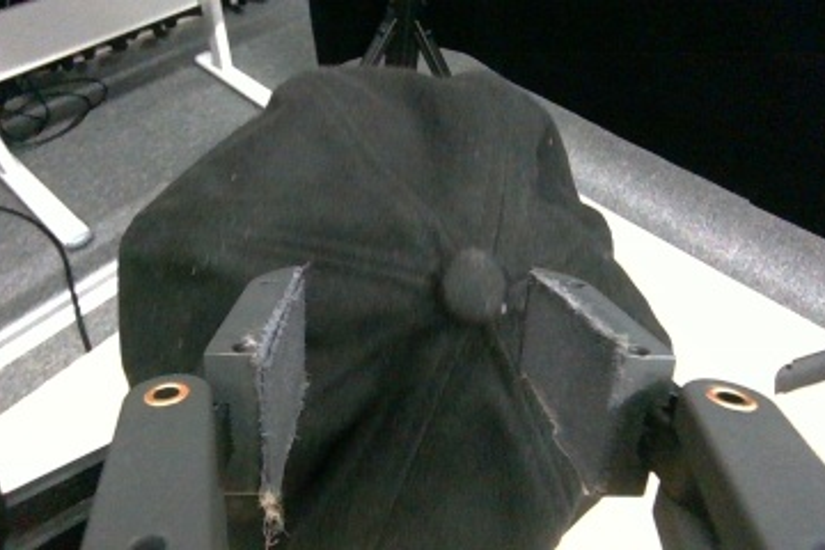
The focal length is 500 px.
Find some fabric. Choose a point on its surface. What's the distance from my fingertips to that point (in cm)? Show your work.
Where the fingertips would meet: pixel (413, 308), depth ≈ 11.4 cm
Fabric: pixel (393, 184), depth ≈ 14.8 cm
Forward = object depth - fingertip depth = 14.8 - 11.4 = 3.4 cm
Right of the fingertips ≈ -0.3 cm
Down from the fingertips ≈ -3.5 cm
Straight-line distance = sqrt(forward^2 + right^2 + down^2) = sqrt(3.4^2 + (-0.3)^2 + (-3.5)^2) = 4.9 cm
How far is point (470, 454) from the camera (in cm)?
14.1
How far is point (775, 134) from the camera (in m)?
1.162
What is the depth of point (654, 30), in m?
1.206
